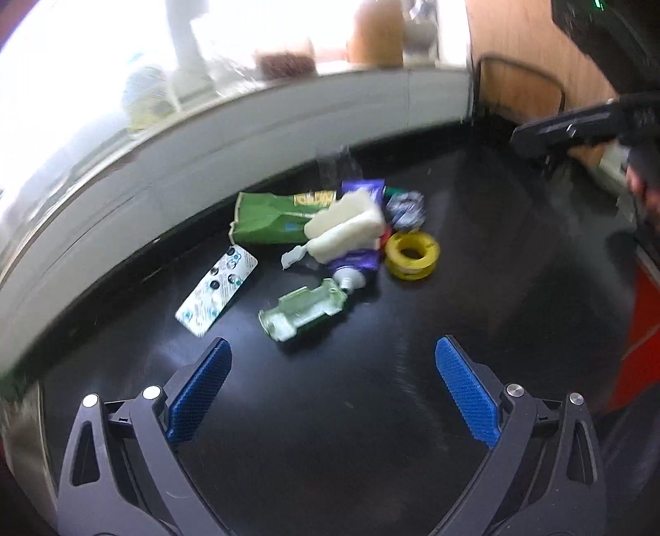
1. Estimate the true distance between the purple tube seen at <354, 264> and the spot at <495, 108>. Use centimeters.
Approximately 54.8 cm.
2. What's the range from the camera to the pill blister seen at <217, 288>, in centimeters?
25.8 cm.
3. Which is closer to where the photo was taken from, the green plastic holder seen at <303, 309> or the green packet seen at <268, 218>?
the green plastic holder
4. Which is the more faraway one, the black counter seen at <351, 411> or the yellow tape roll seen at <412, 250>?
That's the yellow tape roll.
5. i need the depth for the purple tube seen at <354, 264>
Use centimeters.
Looks like 24.3 cm.
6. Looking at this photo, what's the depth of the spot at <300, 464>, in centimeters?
15.6 cm from the camera.
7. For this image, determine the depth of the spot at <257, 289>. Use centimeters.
27.2 cm or so.
